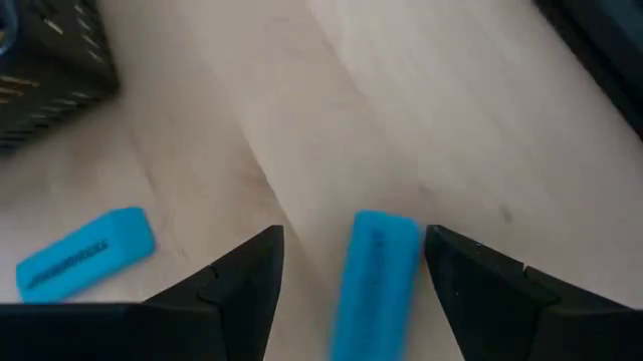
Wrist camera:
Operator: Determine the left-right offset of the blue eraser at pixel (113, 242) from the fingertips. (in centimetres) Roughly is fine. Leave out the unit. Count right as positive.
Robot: -10
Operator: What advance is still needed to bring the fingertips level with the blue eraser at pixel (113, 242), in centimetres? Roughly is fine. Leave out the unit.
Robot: 2
